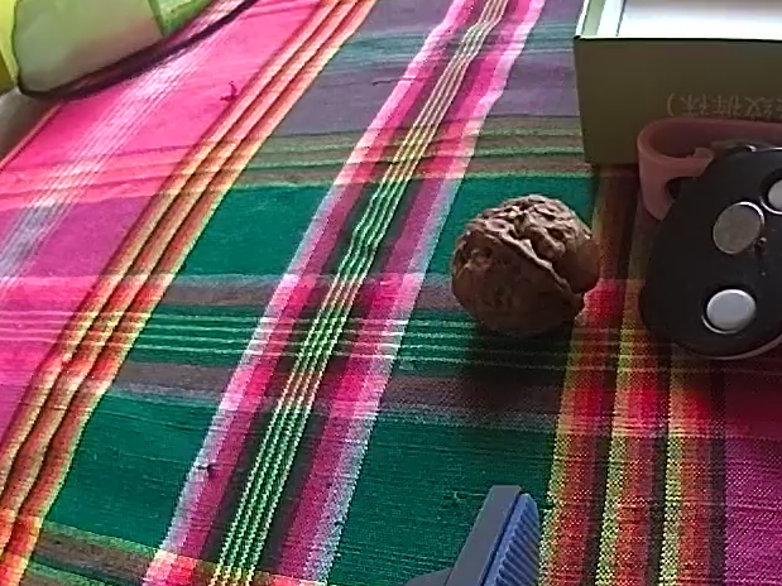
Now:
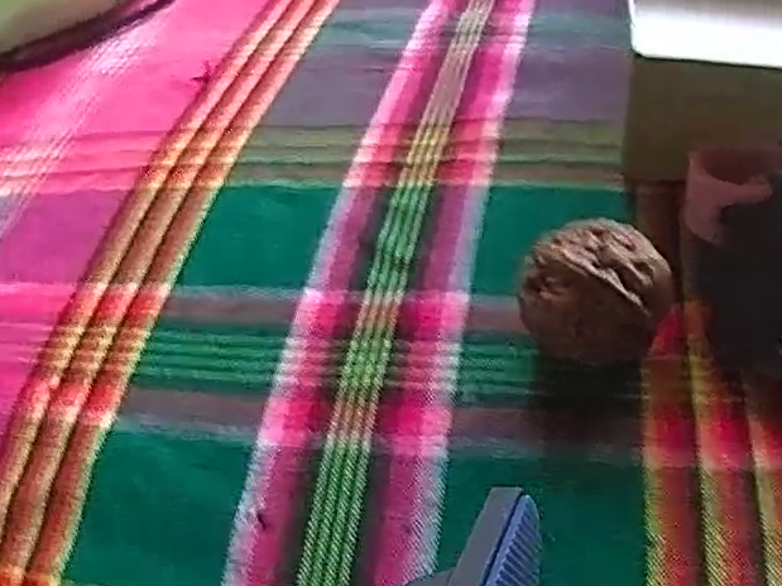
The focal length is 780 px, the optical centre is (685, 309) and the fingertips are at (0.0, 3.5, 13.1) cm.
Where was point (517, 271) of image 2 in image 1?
[454, 248]
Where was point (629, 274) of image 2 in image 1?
[543, 241]
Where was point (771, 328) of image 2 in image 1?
[699, 298]
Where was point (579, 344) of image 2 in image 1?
[498, 312]
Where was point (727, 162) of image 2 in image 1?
[673, 137]
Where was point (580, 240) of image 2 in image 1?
[504, 213]
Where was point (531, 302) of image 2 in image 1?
[458, 274]
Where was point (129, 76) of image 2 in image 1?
[168, 99]
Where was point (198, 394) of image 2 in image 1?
[180, 366]
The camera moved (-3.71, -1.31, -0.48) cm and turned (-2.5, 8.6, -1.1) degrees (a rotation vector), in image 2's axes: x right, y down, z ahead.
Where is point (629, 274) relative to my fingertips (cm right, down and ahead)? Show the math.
Same point in image 1: (543, 241)
Lens distortion: small
Corrected for the turn = (543, 241) rotated by (2.5, -8.6, 1.1) degrees = (418, 199)
Parallax in x = 418 - 629 = -211 px
Pixels from centre = 418 - 685 = -267 px
Depth = (focal length × move right - pixels from centre × move ahead) / parallax = (780 × (-3.71) - (-267) × (-0.48)) / (-211) = (-2893.8 - 128.16) / (-211) = -3021.96 / (-211) = 14.3 cm
Right of the camera = (x - centre x) × depth / focal length = (629 - 685) × 14.3 / 780 = -1.0 cm
Down from the camera = (y - centre y) × depth / focal length = (274 - 309) × 14.3 / 780 = -0.6 cm
From the fingertips = (right, down, depth) - fingertips = (-1.0, -0.6, 14.3) - (0.0, 3.5, 13.1) = (-1.0, -4.1, 1.2) cm
Would the fingertips close on that exact spot? no
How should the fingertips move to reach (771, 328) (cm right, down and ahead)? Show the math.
Same point in image 1: (699, 298)
Lens distortion: small
Corrected for the turn = (699, 298) rotated by (2.5, -8.6, 1.1) degrees = (582, 263)
Parallax in x = 582 - 771 = -189 px
Pixels from centre = 582 - 685 = -103 px
Depth = (focal length × move right - pixels from centre × move ahead) / parallax = (780 × (-3.71) - (-103) × (-0.48)) / (-189) = (-2893.8 - 49.44) / (-189) = -2943.24 / (-189) = 15.6 cm
Right of the camera = (x - centre x) × depth / focal length = (771 - 685) × 15.6 / 780 = 1.7 cm
Down from the camera = (y - centre y) × depth / focal length = (328 - 309) × 15.6 / 780 = 0.4 cm
From the fingertips = (right, down, depth) - fingertips = (1.7, 0.4, 15.6) - (0.0, 3.5, 13.1) = (1.7, -3.1, 2.5) cm
Would the fingertips close on that exact spot? no
